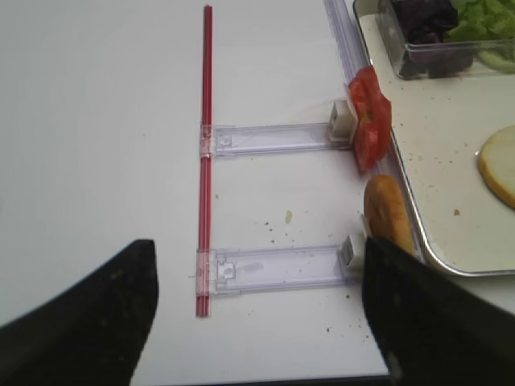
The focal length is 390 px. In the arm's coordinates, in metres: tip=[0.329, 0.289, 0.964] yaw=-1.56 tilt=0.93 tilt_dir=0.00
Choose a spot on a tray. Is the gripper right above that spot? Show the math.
Tray: pixel (446, 117)
Spot straight below the gripper: (251, 359)
Gap right in the picture ~ 0.205 m
Gap up in the picture ~ 0.232 m
Picture right, in the arm's axes = (cos(yaw), sin(yaw)) = (cos(-1.56), sin(-1.56)) = (0.011, -1.000)
Picture up, in the arm's axes = (-sin(yaw), cos(yaw)) = (1.000, 0.011)
Move = gap right * picture right + gap up * picture up = 0.205 * (0.011, -1.000) + 0.232 * (1.000, 0.011) = (0.234, -0.202) m
New position = tip + move = (0.329, 0.289) + (0.234, -0.202) = (0.563, 0.087) m
Length of the move = sqrt(0.234**2 + (-0.202)**2) = 0.309 m
Lined up (within 0.02 m)? 0.309 >= 0.02, so no
